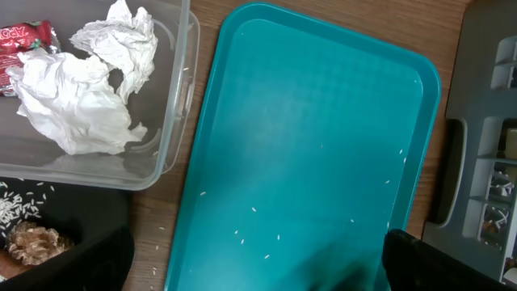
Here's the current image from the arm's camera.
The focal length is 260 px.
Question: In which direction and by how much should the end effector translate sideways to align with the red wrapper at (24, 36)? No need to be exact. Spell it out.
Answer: Left by two hundred nineteen millimetres.

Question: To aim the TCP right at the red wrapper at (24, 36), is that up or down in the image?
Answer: Up.

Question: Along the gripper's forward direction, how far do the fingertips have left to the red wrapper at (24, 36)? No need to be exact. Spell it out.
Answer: One hundred ninety-three millimetres.

